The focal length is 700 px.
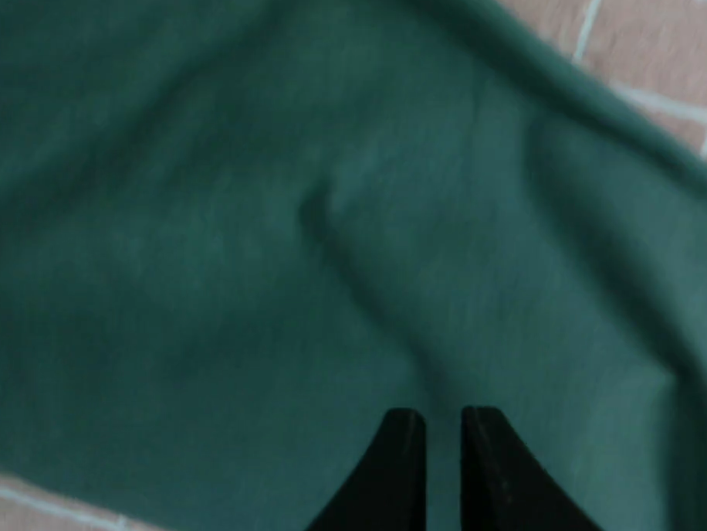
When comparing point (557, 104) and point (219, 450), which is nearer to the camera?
point (557, 104)

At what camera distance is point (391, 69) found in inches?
8.71

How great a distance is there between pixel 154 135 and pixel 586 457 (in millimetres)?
174

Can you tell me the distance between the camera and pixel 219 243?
0.765ft

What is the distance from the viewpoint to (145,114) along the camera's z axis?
9.22 inches

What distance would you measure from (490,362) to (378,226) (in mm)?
57

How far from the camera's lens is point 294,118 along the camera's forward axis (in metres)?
0.229

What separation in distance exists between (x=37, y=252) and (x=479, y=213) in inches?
5.67

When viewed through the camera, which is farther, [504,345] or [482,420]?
[504,345]

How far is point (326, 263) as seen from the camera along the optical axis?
22.9 centimetres

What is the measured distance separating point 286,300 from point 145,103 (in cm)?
7.7

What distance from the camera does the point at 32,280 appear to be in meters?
0.241

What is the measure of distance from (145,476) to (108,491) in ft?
0.044

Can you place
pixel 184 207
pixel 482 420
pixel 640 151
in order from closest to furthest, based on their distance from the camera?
pixel 482 420 < pixel 640 151 < pixel 184 207

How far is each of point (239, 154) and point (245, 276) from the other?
39 mm

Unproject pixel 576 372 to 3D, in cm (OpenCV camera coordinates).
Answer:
(7.2, 3.5, 21.9)

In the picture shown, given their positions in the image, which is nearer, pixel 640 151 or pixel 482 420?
pixel 482 420

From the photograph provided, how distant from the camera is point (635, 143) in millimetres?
210

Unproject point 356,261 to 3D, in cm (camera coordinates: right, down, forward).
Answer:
(0.1, -0.1, 22.7)

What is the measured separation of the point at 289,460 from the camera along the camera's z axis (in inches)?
9.19

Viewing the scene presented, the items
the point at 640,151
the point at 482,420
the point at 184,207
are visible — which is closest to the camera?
the point at 482,420

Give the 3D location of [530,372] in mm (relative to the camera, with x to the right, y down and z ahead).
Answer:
(57, 35, 221)

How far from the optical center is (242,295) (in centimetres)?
23.3
